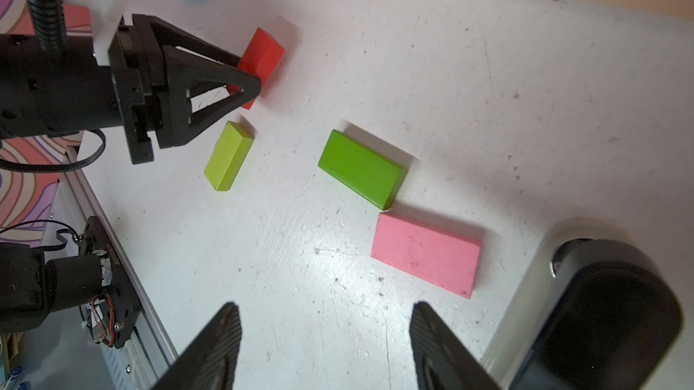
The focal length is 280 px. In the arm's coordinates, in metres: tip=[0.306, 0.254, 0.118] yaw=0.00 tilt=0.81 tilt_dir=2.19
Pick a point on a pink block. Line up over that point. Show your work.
Pink block: at (418, 249)
Where the gripper would land: (410, 269)
Offset right in the image ≈ 0.006 m
Offset up in the image ≈ 0.011 m
Image right, in the arm's axes = (cos(yaw), sin(yaw)) = (cos(0.00), sin(0.00)) = (1.000, 0.000)
Image up, in the arm's axes = (-sin(yaw), cos(yaw)) = (0.000, 1.000)
Move = offset right · image right + offset up · image up = 0.006 · (1.000, 0.000) + 0.011 · (0.000, 1.000) = (0.006, 0.011) m
New position = tip + move = (0.306, 0.254) + (0.006, 0.011) = (0.312, 0.265) m
Distance to move = √(0.006² + 0.011²) = 0.013 m
Lined up to begin with (within 0.02 m)? 0.013 < 0.02, so yes
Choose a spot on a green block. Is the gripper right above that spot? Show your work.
Green block: at (354, 165)
Where the gripper would land: (410, 269)
Offset right in the image ≈ -0.036 m
Offset up in the image ≈ 0.062 m
Image right, in the arm's axes = (cos(yaw), sin(yaw)) = (cos(0.00), sin(0.00)) = (1.000, 0.000)
Image up, in the arm's axes = (-sin(yaw), cos(yaw)) = (0.000, 1.000)
Move = offset right · image right + offset up · image up = -0.036 · (1.000, 0.000) + 0.062 · (0.000, 1.000) = (-0.036, 0.062) m
New position = tip + move = (0.306, 0.254) + (-0.036, 0.062) = (0.270, 0.316) m
Distance to move = √((-0.036)² + 0.062²) = 0.072 m
Lined up (within 0.02 m)? 0.072 ≥ 0.02, so no
